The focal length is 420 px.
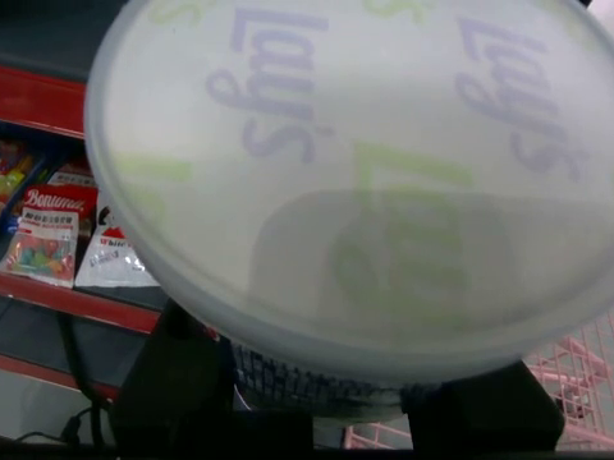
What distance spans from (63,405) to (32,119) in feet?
2.907

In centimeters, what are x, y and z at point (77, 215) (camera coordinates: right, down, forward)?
(-36.4, -2.3, 64.4)

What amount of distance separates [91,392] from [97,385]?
2.2cm

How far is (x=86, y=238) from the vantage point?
653 mm

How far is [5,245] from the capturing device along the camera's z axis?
0.643m

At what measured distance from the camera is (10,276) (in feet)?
2.049

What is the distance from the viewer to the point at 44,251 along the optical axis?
632 mm

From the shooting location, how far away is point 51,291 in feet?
2.058

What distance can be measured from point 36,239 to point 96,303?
143 mm

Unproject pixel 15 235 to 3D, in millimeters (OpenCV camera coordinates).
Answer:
(-463, 9, 638)

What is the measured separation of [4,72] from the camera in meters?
0.291

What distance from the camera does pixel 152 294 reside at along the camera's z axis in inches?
24.99

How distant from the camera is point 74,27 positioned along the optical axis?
326 mm

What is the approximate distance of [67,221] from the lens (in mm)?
640

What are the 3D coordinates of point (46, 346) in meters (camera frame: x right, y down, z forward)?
(-0.610, 0.275, 0.946)
